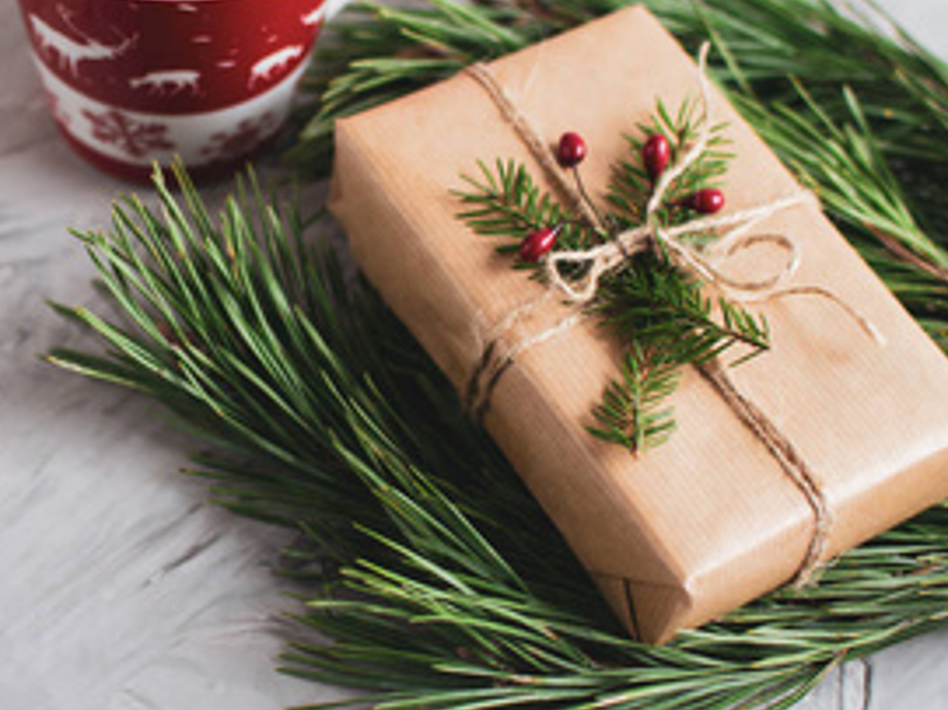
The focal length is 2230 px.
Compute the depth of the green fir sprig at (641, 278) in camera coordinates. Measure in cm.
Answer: 50.0 cm.
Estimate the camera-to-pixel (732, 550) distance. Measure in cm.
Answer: 47.5 cm.
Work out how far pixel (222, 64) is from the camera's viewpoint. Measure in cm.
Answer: 53.4 cm.
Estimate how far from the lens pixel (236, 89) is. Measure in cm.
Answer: 54.5 cm.
